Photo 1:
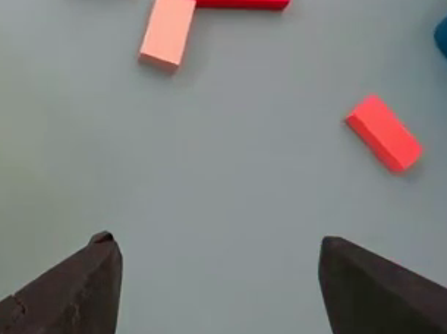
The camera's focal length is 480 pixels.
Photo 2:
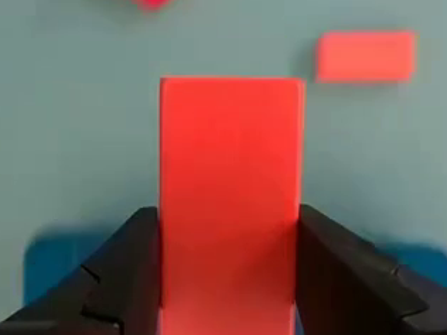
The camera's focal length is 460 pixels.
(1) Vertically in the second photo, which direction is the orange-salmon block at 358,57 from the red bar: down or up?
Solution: up
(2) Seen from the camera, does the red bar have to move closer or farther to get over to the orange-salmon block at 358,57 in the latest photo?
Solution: farther
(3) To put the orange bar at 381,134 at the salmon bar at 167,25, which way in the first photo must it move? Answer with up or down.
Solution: up
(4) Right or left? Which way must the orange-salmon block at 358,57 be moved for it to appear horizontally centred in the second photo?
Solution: left
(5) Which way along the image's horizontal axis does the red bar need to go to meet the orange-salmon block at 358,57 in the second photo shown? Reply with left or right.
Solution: right
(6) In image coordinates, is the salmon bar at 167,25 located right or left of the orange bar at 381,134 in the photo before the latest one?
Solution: left
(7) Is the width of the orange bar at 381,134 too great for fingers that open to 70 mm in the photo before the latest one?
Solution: no
